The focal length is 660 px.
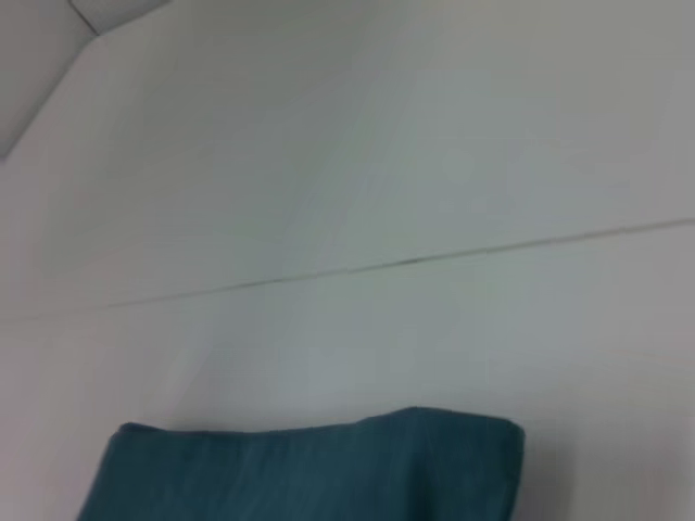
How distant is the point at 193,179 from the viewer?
0.653 meters

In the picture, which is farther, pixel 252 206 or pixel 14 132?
pixel 14 132

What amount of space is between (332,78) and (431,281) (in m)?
0.302

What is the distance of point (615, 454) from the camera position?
0.297 meters

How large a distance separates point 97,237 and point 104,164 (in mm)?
142

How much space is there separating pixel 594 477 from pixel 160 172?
0.546 meters

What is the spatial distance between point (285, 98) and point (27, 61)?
24.23 inches

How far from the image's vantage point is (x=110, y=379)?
1.701 ft

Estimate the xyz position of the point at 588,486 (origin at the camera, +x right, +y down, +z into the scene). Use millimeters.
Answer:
(103, 100, 294)

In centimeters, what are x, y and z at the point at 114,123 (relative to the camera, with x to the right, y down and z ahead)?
(-31.0, -18.0, 85.6)

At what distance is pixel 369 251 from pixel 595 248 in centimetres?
15.3

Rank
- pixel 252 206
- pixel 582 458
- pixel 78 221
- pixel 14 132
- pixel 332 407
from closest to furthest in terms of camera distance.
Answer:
pixel 582 458, pixel 332 407, pixel 252 206, pixel 78 221, pixel 14 132

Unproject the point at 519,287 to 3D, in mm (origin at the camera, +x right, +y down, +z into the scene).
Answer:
(95, 14, 378)

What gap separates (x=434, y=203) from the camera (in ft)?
1.497

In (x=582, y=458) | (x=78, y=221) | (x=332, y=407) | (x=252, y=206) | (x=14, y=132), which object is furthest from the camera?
(x=14, y=132)

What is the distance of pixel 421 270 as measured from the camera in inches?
16.69

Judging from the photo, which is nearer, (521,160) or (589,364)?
(589,364)

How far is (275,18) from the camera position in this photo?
79.7 centimetres

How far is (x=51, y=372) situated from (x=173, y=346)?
0.138 meters

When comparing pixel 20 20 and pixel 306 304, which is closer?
pixel 306 304

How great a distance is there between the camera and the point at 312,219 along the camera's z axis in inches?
20.30

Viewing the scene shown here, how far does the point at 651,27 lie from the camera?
1.490 feet

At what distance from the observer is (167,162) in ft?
2.316
